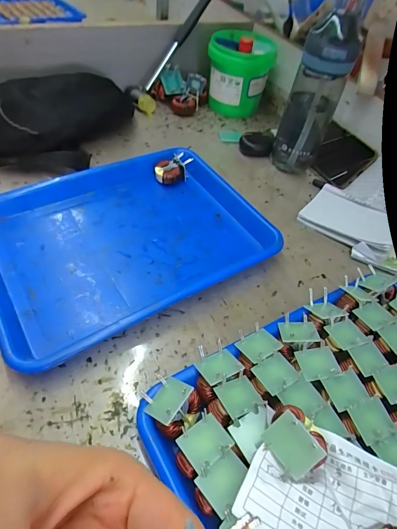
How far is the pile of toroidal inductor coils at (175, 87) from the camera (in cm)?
65.2
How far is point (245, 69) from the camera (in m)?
0.593
